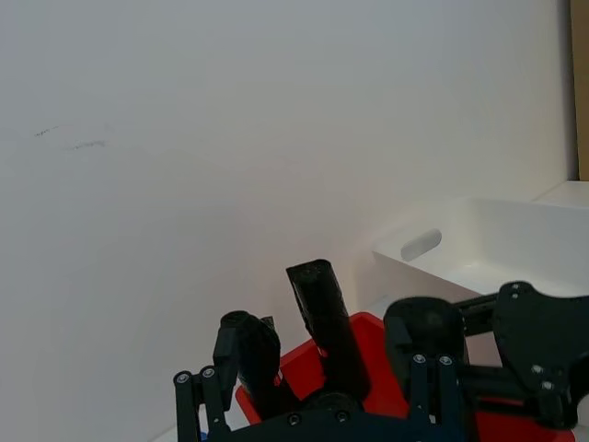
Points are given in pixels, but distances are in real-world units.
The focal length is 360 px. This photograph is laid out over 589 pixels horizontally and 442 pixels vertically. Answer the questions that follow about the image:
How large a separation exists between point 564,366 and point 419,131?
0.45 meters

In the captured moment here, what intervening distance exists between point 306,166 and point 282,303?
0.19 m

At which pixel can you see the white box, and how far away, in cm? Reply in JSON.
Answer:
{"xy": [516, 241], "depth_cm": 50.2}

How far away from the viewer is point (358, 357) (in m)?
0.40

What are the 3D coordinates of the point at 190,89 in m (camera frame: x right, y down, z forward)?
(-0.119, -0.141, 0.406)

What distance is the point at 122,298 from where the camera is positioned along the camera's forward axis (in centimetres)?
40.4

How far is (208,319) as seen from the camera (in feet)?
1.49

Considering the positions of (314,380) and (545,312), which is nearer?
(545,312)

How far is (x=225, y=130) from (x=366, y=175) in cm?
21.7

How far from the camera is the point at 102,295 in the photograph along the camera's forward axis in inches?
15.52

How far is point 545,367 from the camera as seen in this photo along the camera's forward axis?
0.550 feet

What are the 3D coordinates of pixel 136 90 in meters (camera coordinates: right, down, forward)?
(-0.169, -0.132, 0.382)

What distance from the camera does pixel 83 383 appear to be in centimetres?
39.8

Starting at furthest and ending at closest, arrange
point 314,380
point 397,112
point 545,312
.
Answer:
point 397,112 > point 314,380 > point 545,312

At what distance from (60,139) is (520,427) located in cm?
47.8

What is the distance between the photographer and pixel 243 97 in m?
0.43

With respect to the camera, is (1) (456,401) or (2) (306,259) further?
(2) (306,259)

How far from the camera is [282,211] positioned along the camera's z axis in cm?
47.8
